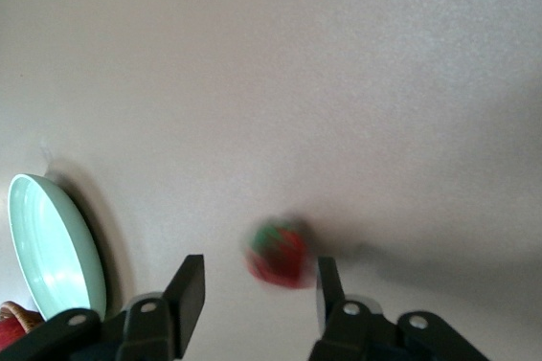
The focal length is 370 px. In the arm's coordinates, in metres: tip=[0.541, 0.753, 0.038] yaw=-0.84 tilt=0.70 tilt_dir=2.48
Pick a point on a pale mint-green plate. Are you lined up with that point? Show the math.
Pale mint-green plate: at (58, 259)
Going straight down, the gripper lands at: (301, 249)
Error right in the image ≈ -0.337 m
Error up in the image ≈ -0.129 m
Image right, in the arm's axes = (cos(yaw), sin(yaw)) = (cos(-0.84), sin(-0.84)) = (0.667, -0.745)
Image up, in the arm's axes = (-sin(yaw), cos(yaw)) = (0.745, 0.667)
Move = error right × image right + error up × image up = -0.337 × (0.667, -0.745) + (-0.129) × (0.745, 0.667) = (-0.321, 0.165) m
Goal = tip + move = (0.541, 0.753) + (-0.321, 0.165) = (0.220, 0.918) m
Distance to move = √((-0.321)² + 0.165²) = 0.361 m
Lined up (within 0.02 m)? 0.361 ≥ 0.02, so no
